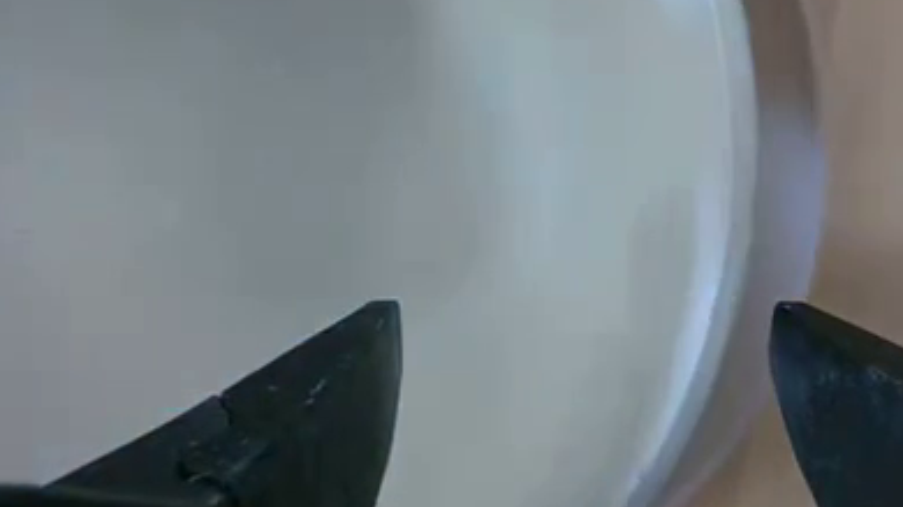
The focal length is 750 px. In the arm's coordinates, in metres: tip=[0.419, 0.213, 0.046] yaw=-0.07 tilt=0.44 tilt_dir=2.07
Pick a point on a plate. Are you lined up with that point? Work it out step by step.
Plate: pixel (788, 174)
Spot straight below the gripper: (622, 300)
Error right in the picture ≈ 0.032 m
Error up in the picture ≈ 0.024 m
Picture right, in the arm's axes = (cos(yaw), sin(yaw)) = (cos(-0.07), sin(-0.07)) = (0.998, -0.070)
Picture up, in the arm's axes = (-sin(yaw), cos(yaw)) = (0.070, 0.998)
Move = error right × picture right + error up × picture up = 0.032 × (0.998, -0.070) + 0.024 × (0.070, 0.998) = (0.034, 0.022) m
New position = tip + move = (0.419, 0.213) + (0.034, 0.022) = (0.453, 0.235) m
Length of the move = √(0.034² + 0.022²) = 0.040 m
Lined up (within 0.02 m)? 0.040 ≥ 0.02, so no
